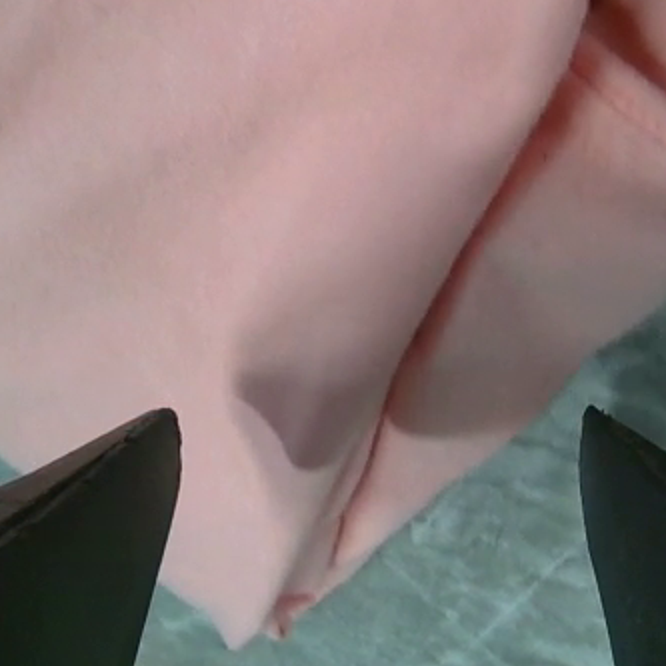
- How far does the salmon-pink cloth near 301,153 sit to either side of the jaws? Answer in inches. Return JSON. Positive means right.
- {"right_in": -0.4}
- How far forward must the end effector still travel before its fingertips draw even with the salmon-pink cloth near 301,153? Answer in inches. Return JSON.
- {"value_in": 0.8}
